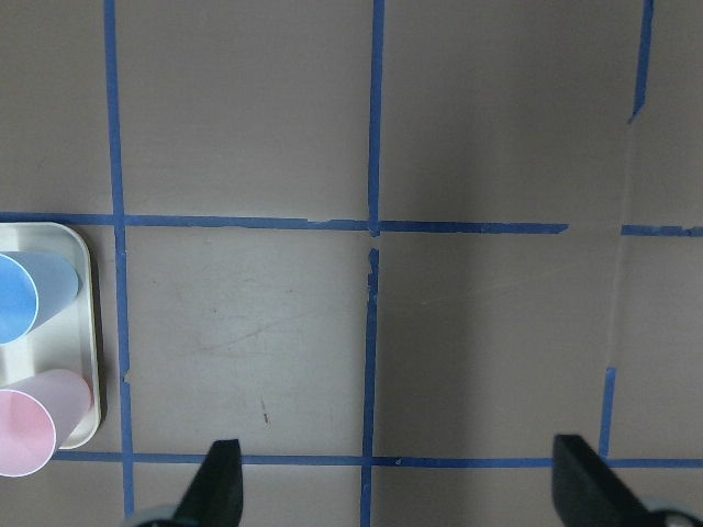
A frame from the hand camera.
**By how much should the gripper move forward to bring its tips level with the pink cup? (in centimetres) Round it. Return JSON.**
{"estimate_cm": 25}

**How far to the left or right of where the gripper is pointing is the pink cup? (in centimetres) Round it. Return JSON. Positive means right.**
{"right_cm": -27}

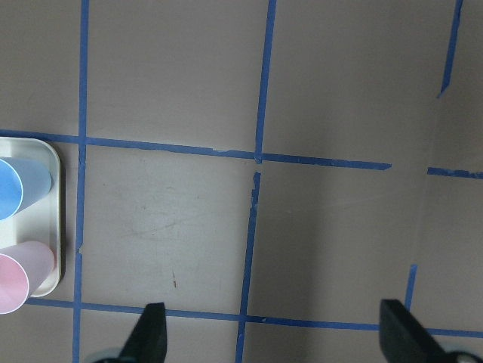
**By how much should the gripper move forward to bring its tips level with the pink cup? (in centimetres) Round it. Return JSON.**
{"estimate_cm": 26}

**How far to the left or right of where the gripper is pointing is the pink cup? (in centimetres) Round it. Return JSON. Use signs: + is right.**
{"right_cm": -28}

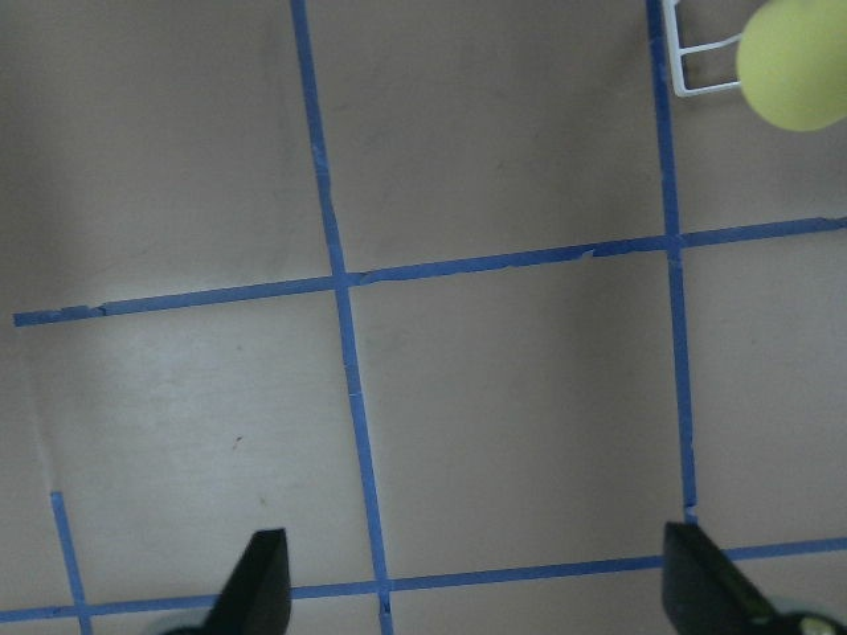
**By how much should the gripper move forward to bring its tips level with the bright yellow IKEA cup? (in centimetres) Round it. Return JSON.**
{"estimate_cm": 17}

**How far to the left or right of where the gripper is pointing is the bright yellow IKEA cup? (in centimetres) Round it. Return JSON. Positive means right.**
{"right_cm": 17}

